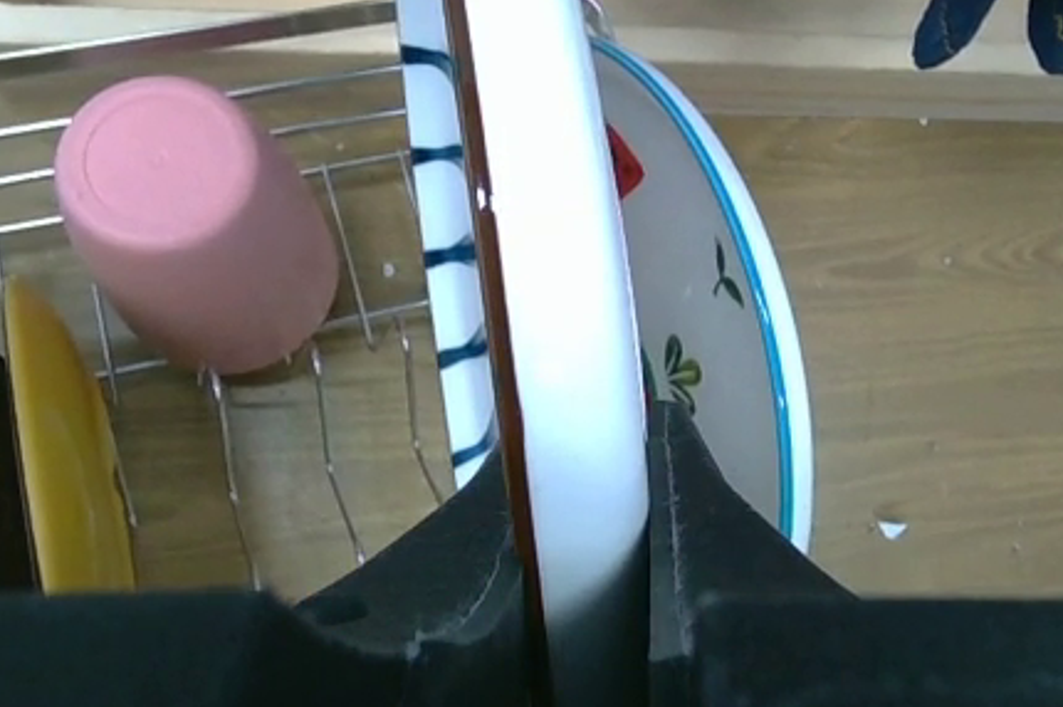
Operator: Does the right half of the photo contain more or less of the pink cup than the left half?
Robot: less
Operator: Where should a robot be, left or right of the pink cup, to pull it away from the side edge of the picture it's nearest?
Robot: right
